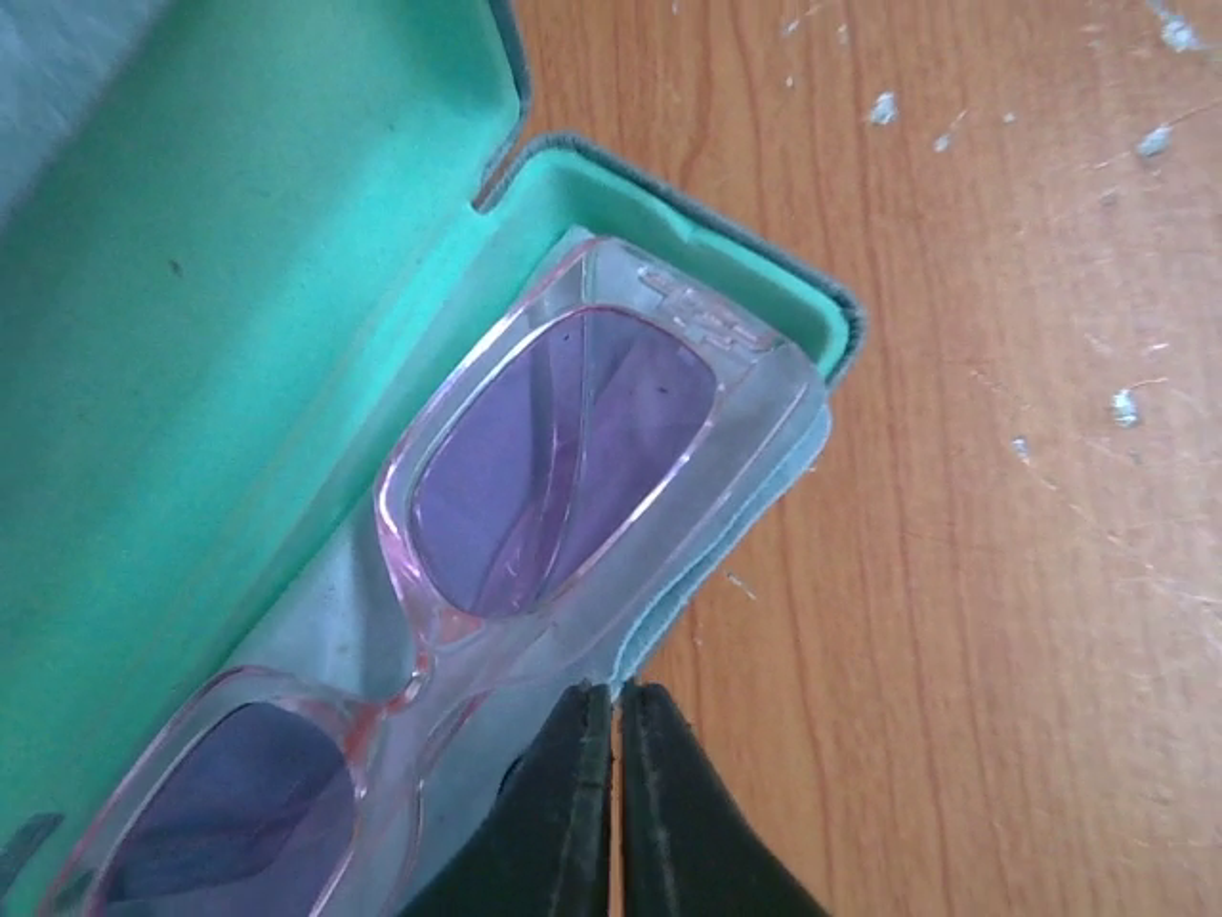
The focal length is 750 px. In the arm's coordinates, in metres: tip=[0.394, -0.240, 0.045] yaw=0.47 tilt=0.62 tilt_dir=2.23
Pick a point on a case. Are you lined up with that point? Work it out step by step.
Case: at (256, 262)
Where the gripper would land, going straight down: (615, 734)
Offset right in the picture ≈ -0.051 m
Offset up in the picture ≈ 0.065 m
Picture right, in the arm's axes = (cos(yaw), sin(yaw)) = (cos(0.47), sin(0.47)) = (0.892, 0.453)
Picture up, in the arm's axes = (-sin(yaw), cos(yaw)) = (-0.453, 0.892)
Move = offset right × picture right + offset up × picture up = -0.051 × (0.892, 0.453) + 0.065 × (-0.453, 0.892) = (-0.075, 0.035) m
New position = tip + move = (0.394, -0.240) + (-0.075, 0.035) = (0.319, -0.205) m
Distance to move = √((-0.075)² + 0.035²) = 0.083 m
Lined up (within 0.02 m)? 0.083 ≥ 0.02, so no
